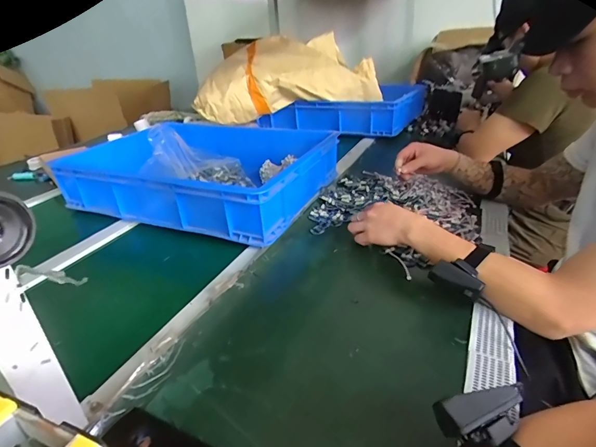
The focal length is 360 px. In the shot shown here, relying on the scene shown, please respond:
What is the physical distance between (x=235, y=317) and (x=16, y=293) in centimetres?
28.2

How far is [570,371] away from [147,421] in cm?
62.9

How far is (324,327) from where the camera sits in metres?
0.516

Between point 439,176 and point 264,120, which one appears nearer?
point 439,176

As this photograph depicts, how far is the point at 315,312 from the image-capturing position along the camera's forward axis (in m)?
0.542

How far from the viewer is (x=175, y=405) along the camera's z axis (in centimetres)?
41.6

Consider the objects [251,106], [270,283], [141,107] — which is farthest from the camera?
[141,107]

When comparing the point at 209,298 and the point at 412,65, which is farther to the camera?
the point at 412,65

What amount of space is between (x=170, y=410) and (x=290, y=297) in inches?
9.05

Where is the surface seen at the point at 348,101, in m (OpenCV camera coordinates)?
(0.178, -0.427, 1.275)

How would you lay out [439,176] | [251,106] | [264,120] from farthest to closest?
[264,120], [251,106], [439,176]

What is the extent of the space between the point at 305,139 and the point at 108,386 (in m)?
0.759

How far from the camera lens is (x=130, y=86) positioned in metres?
2.155

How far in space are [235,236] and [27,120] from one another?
228.1 cm

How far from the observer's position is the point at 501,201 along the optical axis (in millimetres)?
876

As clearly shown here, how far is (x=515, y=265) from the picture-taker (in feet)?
1.676

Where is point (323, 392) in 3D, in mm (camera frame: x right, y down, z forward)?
(29, 197, 425)

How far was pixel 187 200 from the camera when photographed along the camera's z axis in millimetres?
706

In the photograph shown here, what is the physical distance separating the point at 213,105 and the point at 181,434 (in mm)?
1079

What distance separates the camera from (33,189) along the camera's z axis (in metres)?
1.109

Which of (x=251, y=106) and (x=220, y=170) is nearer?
(x=220, y=170)

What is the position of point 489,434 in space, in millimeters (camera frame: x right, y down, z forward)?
(154, 170, 292)

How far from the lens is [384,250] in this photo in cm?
66.7
